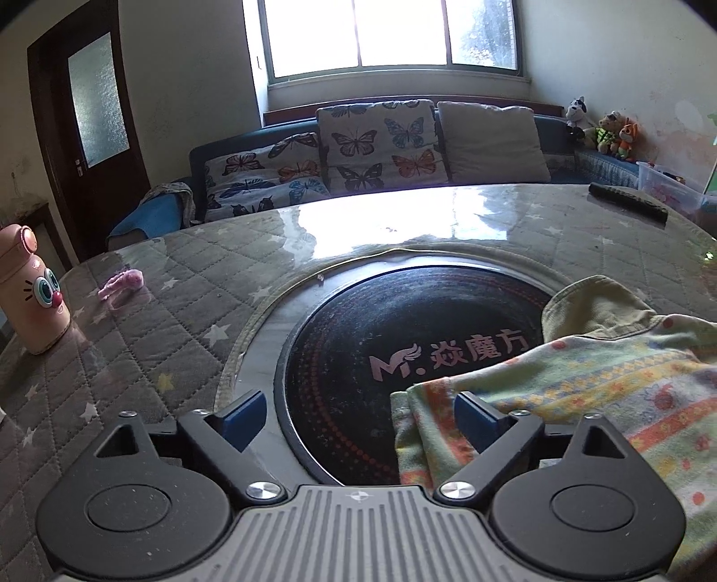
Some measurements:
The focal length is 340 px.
The depth gap between the point at [481, 336] and the farther point at [541, 158] is 129.1 centimeters.
A string stretched from the point at [116, 328] to the point at [88, 433] would measure 13.7 centimeters.
In this image, the depth of the point at [116, 328] is roughly 27.7 centimeters.
Measured from the camera, the point at [189, 128] is 149.0 centimeters away.
Between the point at [88, 433] and the point at [200, 81], the greater distance from the camera belongs to the point at [200, 81].
Straight-line distance, the point at [189, 128] to the point at [200, 81]: 28.6 centimeters.
The z-distance from the camera to the point at [450, 189] is 48.1 centimeters.
In the real scene, the point at [541, 158] and the point at [450, 189] are separated by 151.5 centimeters, point to point.
